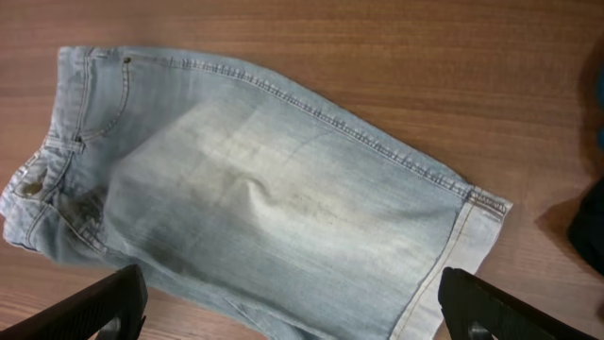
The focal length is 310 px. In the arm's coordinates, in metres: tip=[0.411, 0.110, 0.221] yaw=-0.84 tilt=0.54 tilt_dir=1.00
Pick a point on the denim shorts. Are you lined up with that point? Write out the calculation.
Denim shorts: pixel (204, 175)
Where the gripper would land: (333, 221)
Error right in the image ≈ -0.148 m
Error up in the image ≈ 0.049 m
Image right, in the arm's axes = (cos(yaw), sin(yaw)) = (cos(-0.84), sin(-0.84)) = (0.667, -0.745)
Image up, in the arm's axes = (-sin(yaw), cos(yaw)) = (0.745, 0.667)
Move = error right × image right + error up × image up = -0.148 × (0.667, -0.745) + 0.049 × (0.745, 0.667) = (-0.062, 0.143) m
New position = tip + move = (0.411, 0.110) + (-0.062, 0.143) = (0.349, 0.253) m
Length of the move = √((-0.062)² + 0.143²) = 0.156 m
Lined up (within 0.02 m)? 0.156 ≥ 0.02, so no
